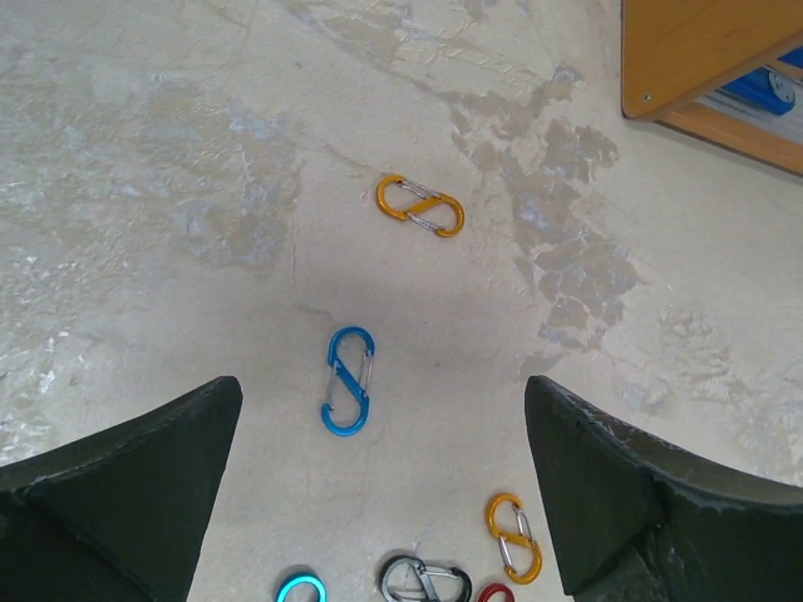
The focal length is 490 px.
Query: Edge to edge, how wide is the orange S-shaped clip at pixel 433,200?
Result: roughly 2.0 centimeters
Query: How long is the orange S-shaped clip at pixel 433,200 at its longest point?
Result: roughly 5.2 centimeters
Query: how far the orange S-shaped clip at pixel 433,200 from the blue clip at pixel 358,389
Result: roughly 10.7 centimeters
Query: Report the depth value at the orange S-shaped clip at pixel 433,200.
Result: roughly 26.1 centimeters
